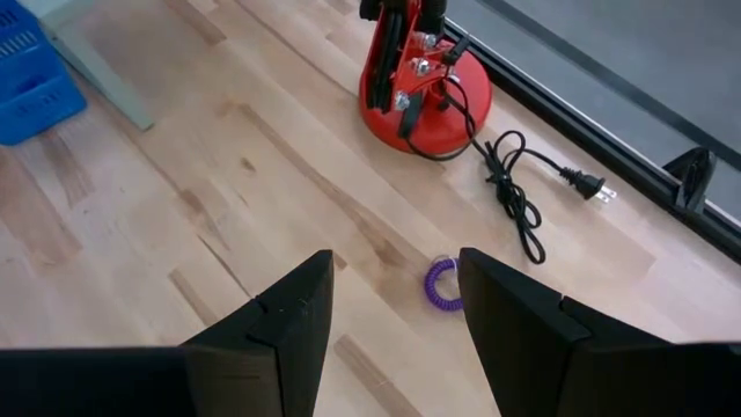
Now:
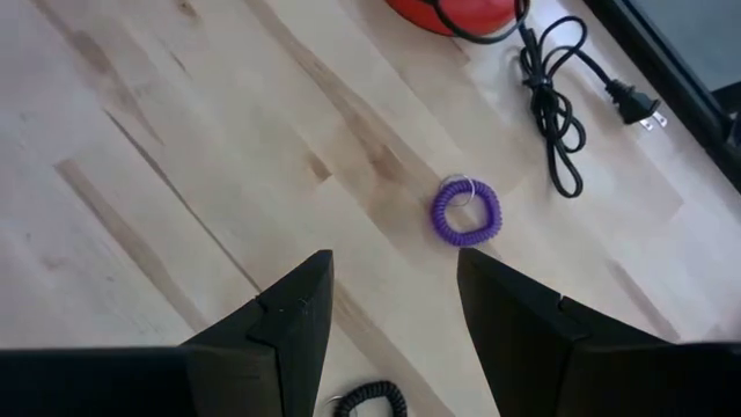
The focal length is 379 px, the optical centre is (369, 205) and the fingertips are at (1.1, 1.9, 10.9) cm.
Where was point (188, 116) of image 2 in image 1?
[249, 234]
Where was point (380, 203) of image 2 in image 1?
[385, 283]
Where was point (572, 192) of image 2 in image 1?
[538, 259]
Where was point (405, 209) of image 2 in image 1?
[405, 285]
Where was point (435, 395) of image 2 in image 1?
out of view
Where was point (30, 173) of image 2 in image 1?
[154, 281]
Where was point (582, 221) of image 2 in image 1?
[558, 282]
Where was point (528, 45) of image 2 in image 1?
[486, 154]
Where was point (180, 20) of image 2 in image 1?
[244, 173]
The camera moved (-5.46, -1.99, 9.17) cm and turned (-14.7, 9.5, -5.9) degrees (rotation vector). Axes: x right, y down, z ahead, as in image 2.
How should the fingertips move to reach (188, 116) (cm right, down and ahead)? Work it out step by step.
Match in image 1: (249, 234)
Lens distortion: small, but the parallax is too slight for a reliable depth
Depth ≈ 24.9 cm
Right of the camera = (x - centre x) · depth / focal length = (188 - 369) · 24.9 / 379 = -11.9 cm
Down from the camera = (y - centre y) · depth / focal length = (116 - 205) · 24.9 / 379 = -5.8 cm
From the fingertips = (right, down, depth) - fingertips = (-11.9, -5.8, 24.9) - (1.1, 1.9, 10.9) = (-13.0, -7.7, 14.0) cm
Would the fingertips close on that exact spot? no
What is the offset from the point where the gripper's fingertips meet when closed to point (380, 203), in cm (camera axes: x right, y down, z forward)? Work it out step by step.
Match in image 1: (385, 283)
Lens distortion: small
With the camera's turn undone = (385, 283) rotated by (14.7, -9.5, 5.9) degrees = (319, 183)
Shift in x = 319 - 380 = -61 px
Pixels from centre = 319 - 369 = -50 px
Depth = (focal length · move right - pixels from centre · move ahead) / shift = (379 · (-5.46) - (-50) · 9.17) / (-61) = (-2069.34 - (-458.5)) / (-61) = -1610.84 / (-61) = 26.4 cm
Right of the camera = (x - centre x) · depth / focal length = (380 - 369) · 26.4 / 379 = 0.8 cm
Down from the camera = (y - centre y) · depth / focal length = (203 - 205) · 26.4 / 379 = -0.1 cm
From the fingertips = (right, down, depth) - fingertips = (0.8, -0.1, 26.4) - (1.1, 1.9, 10.9) = (-0.3, -2.0, 15.5) cm
Would the fingertips close on that exact spot? no
